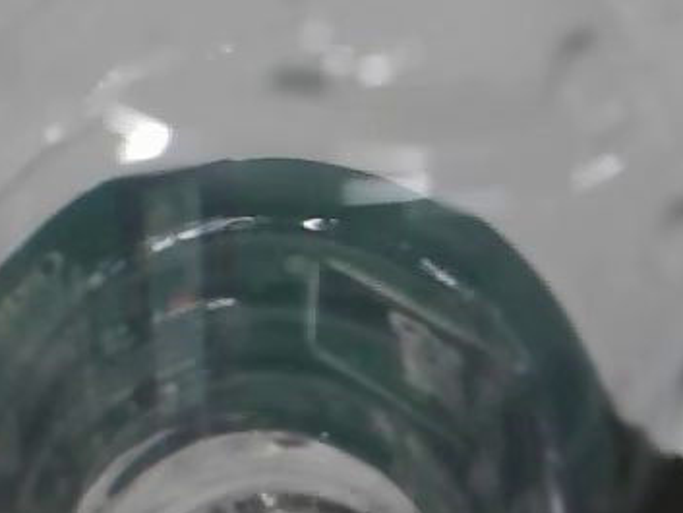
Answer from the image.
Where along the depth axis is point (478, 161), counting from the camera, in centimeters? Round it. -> That's 49 cm.
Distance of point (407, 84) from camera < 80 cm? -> Yes.
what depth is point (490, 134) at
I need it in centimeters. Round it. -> Looks like 49 cm.
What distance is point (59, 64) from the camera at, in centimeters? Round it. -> Around 55 cm.
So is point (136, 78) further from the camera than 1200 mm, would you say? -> No.
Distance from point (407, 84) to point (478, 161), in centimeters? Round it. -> About 5 cm.
